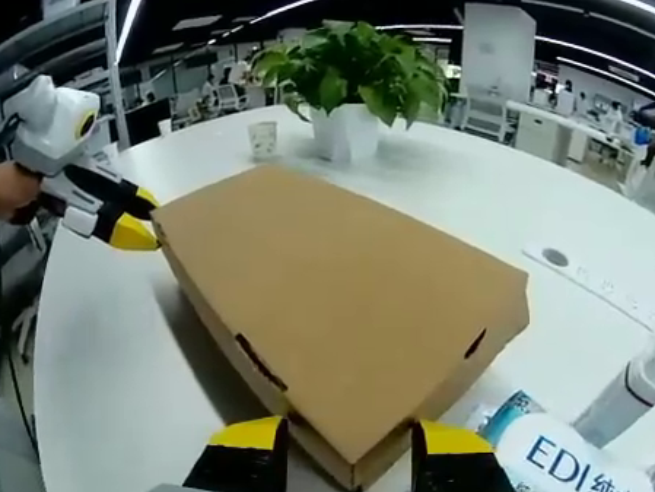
**Is the camera closer to the surface at [219, 69] than to the surface at [277, 148]?**
No

**Measure the surface at [155, 335] to the surface at [324, 81], straight line. [inches]**
About 17.2 inches

**Tell me the distance from the viewpoint to the surface at [469, 489]. [inches]**
About 2.1 inches

**camera to the surface at [114, 127] longer than camera to the surface at [155, 335]?**
Yes

**Am I right that the surface at [237, 373] is closer to the camera than the surface at [324, 81], or not?**
Yes

